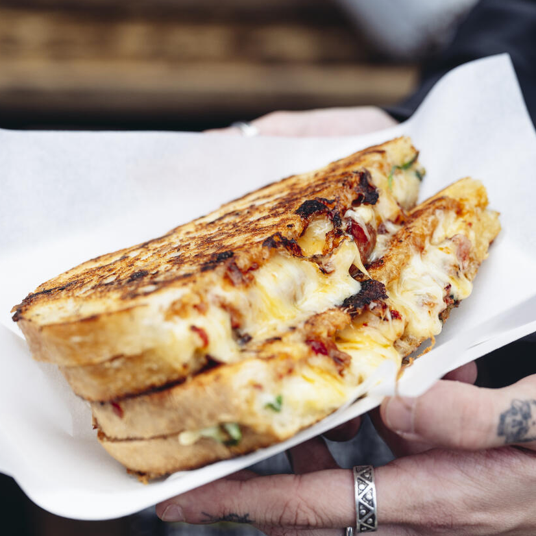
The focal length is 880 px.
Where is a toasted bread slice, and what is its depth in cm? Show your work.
Location: (218, 272)
Endpoints: (34, 356), (420, 178)
Size in the image = √((420 − 34)² + (356 − 178)²) = 425 px
Actual size ≈ 14.6 cm
Depth = focal length × actual size / size in the image = 880 × 14.6 / 425 = 30.2 cm
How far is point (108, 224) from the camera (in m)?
0.39
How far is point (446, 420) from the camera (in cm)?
26.4
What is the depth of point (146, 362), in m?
0.28
